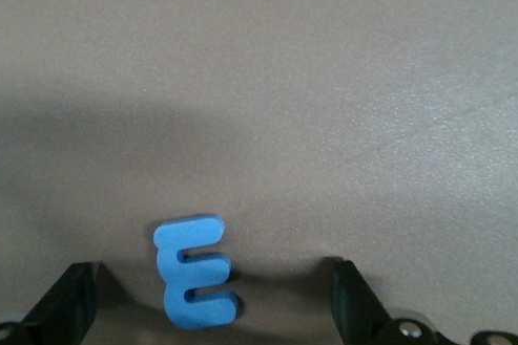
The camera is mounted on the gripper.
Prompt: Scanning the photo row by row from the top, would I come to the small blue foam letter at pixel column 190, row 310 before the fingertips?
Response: No

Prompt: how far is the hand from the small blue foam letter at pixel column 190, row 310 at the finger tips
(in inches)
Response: About 1.0 in

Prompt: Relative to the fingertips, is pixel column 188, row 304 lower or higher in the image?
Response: Lower

